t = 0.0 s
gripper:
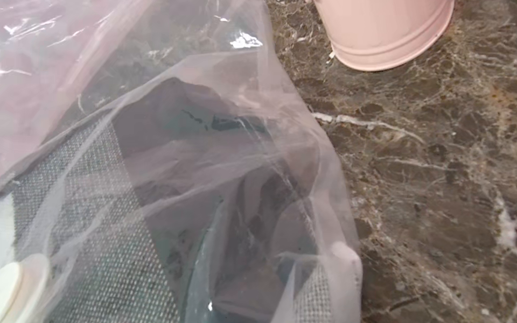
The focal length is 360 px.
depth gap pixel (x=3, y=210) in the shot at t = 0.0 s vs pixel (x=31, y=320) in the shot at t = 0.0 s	5.0 cm
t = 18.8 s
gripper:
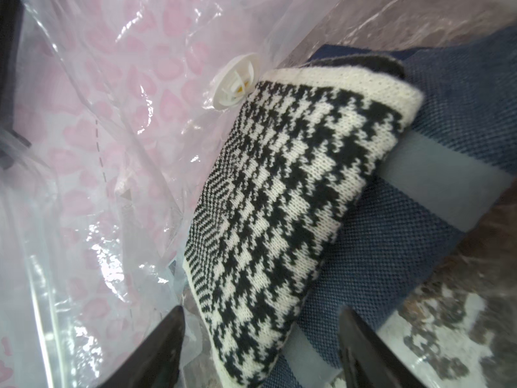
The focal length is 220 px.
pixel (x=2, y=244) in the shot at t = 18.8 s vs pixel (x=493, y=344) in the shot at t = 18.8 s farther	pixel (x=2, y=244) in the shot at t = 18.8 s
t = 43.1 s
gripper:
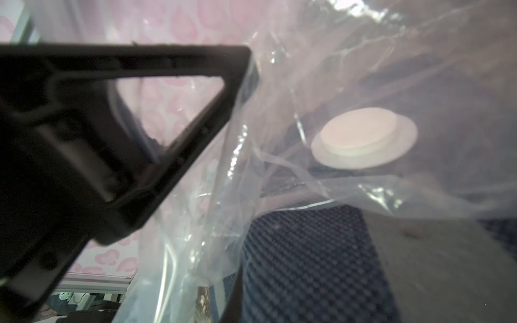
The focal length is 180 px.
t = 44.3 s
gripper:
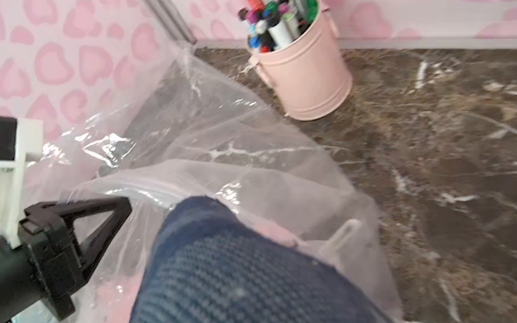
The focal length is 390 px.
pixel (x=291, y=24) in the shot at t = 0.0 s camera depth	35.3 cm
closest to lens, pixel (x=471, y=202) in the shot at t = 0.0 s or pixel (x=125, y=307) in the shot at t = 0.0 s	pixel (x=125, y=307) in the shot at t = 0.0 s
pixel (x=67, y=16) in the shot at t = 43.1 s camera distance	34.9 cm
